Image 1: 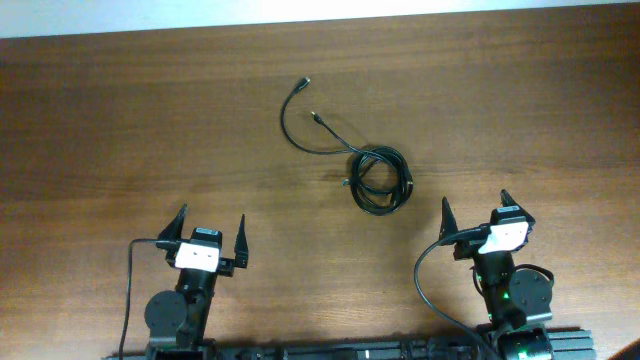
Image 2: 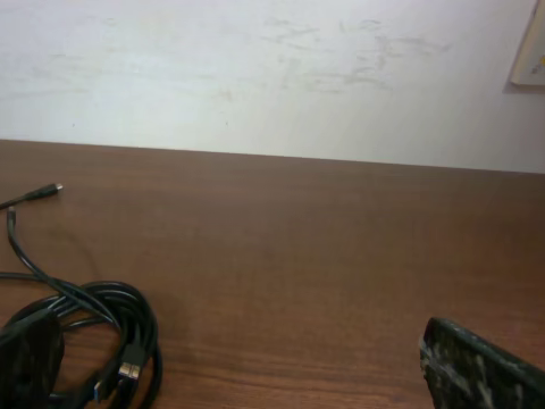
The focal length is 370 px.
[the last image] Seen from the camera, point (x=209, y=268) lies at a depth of 37 cm.
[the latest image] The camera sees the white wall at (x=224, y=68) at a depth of 57 cm.
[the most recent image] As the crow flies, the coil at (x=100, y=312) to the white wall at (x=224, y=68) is 42 cm.
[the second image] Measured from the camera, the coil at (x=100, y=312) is 29 cm away.
